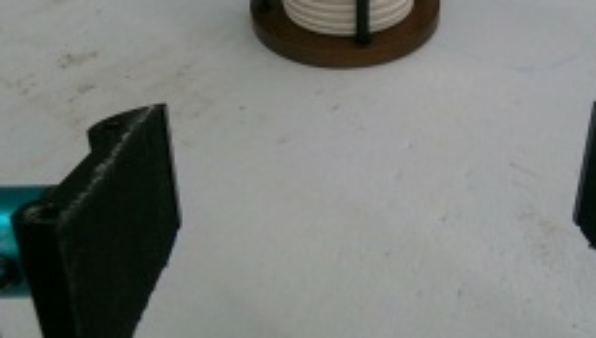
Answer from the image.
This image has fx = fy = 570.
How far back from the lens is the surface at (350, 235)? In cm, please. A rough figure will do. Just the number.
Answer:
21
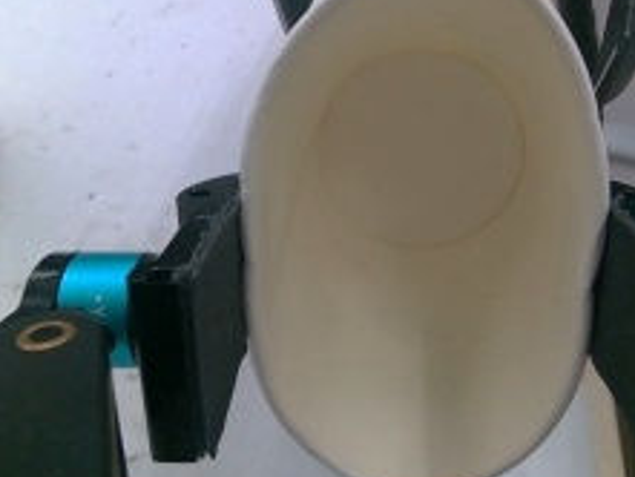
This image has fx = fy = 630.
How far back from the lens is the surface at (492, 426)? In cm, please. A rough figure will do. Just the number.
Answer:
10
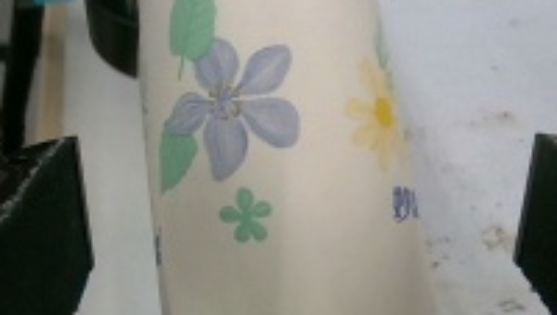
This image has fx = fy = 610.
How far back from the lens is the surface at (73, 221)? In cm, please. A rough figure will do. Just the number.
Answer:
10
